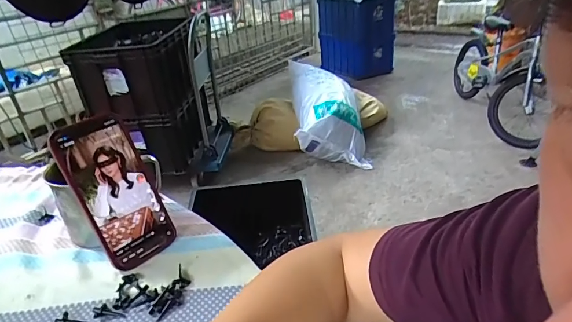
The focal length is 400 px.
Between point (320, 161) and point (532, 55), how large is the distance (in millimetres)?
1423

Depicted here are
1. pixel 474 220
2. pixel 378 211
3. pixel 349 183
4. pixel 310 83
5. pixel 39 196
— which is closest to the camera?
pixel 474 220

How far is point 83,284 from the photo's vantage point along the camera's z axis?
1.342ft

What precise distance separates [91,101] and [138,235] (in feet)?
5.369

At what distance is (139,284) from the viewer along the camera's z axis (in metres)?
0.402

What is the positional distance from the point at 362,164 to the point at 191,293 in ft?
6.136

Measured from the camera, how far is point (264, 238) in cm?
153.9

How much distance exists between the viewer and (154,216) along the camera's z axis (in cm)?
45.1

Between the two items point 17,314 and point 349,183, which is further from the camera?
point 349,183

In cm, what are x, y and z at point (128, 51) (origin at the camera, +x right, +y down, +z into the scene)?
(-66.3, -46.1, 167.0)

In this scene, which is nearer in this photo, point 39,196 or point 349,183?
point 39,196

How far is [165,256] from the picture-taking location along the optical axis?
1.443ft

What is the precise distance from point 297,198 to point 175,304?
3.728 ft

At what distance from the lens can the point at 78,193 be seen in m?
0.403

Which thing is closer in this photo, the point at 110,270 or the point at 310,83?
the point at 110,270

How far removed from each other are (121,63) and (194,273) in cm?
155.4

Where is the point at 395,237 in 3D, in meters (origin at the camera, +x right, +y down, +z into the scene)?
(0.089, 0.062, 0.321)

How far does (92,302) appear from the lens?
387 millimetres

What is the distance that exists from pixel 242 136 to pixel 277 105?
28.0 cm

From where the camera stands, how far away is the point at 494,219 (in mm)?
257

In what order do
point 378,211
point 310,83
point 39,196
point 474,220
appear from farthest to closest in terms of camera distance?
1. point 310,83
2. point 378,211
3. point 39,196
4. point 474,220

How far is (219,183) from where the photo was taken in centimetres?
215.3

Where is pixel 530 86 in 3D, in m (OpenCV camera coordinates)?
(1.379, -0.419, 2.239)
